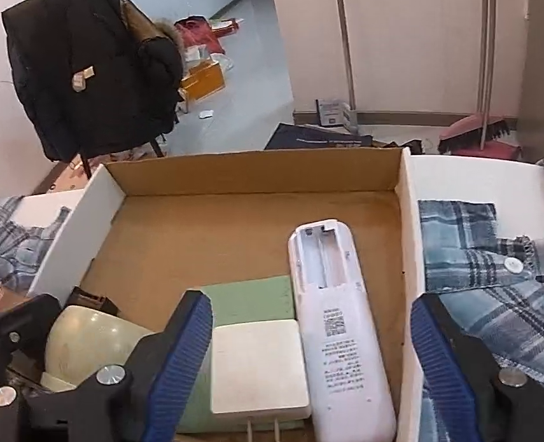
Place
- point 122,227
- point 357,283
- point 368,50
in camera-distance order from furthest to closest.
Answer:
1. point 368,50
2. point 122,227
3. point 357,283

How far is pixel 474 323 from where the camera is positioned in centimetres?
18.1

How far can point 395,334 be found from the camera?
20.0cm

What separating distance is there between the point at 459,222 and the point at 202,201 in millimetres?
192

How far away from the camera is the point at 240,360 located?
0.183m

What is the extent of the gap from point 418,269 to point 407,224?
0.142 ft

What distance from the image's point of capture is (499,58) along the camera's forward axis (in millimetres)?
1174

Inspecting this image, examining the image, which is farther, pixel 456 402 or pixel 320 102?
pixel 320 102

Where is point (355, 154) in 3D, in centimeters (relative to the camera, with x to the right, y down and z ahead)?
(5.4, -4.3, 24.7)

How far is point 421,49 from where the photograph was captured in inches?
49.65

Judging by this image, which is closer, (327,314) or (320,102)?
(327,314)

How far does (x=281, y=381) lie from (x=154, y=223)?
177 millimetres

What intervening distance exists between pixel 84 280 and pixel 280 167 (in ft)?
0.573

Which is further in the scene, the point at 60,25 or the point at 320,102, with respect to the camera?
the point at 320,102

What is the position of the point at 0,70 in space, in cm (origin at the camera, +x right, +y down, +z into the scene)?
(-133.0, -69.0, 144.7)

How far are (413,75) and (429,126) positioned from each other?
229mm

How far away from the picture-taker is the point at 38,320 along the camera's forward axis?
0.569 feet

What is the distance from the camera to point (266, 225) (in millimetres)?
274

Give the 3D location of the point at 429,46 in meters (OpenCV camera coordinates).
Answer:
(0.567, -0.636, 1.244)

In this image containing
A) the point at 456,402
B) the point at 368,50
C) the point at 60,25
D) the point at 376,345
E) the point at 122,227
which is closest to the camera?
the point at 456,402

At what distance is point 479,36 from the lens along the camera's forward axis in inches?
44.97

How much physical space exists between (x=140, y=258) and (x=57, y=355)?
5.09 inches

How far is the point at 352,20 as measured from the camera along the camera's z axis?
1.272m
